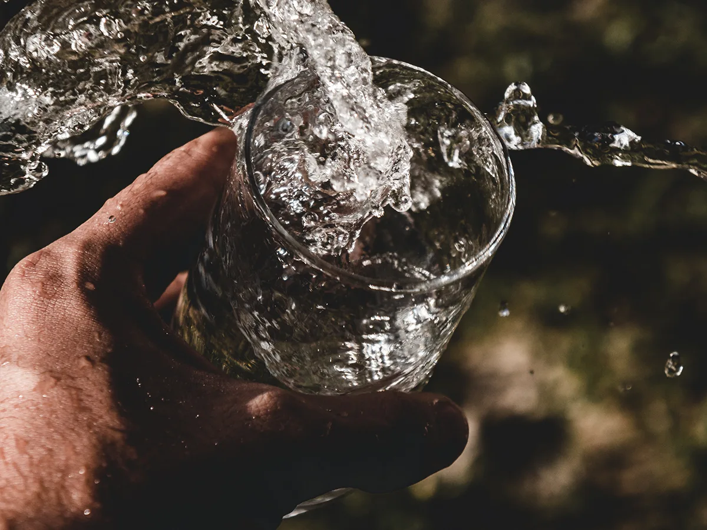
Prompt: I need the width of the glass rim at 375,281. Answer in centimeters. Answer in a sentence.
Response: The glass rim at 375,281 is approximately 6.9 cm in width.

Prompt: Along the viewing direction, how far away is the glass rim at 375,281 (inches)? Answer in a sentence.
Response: The glass rim at 375,281 sits 10.9 in from the camera.

